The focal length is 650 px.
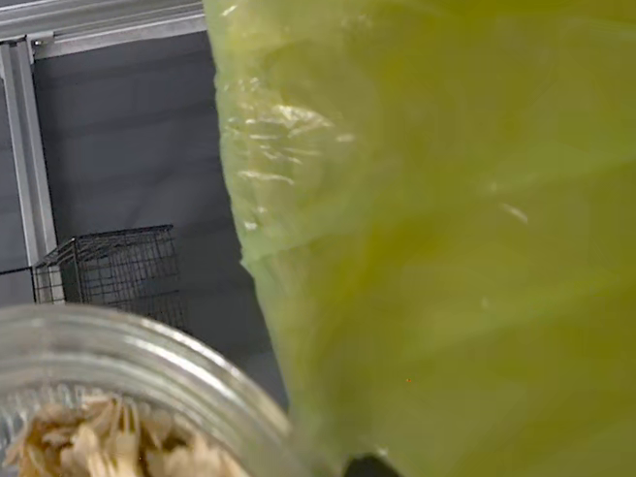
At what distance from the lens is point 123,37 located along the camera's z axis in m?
0.651

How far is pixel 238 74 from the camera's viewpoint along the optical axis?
14.2 cm

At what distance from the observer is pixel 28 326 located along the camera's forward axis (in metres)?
0.081

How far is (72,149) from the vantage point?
630 millimetres

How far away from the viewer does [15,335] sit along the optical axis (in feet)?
0.263

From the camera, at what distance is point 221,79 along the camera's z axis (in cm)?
14.6

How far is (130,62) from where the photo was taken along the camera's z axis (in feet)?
2.168
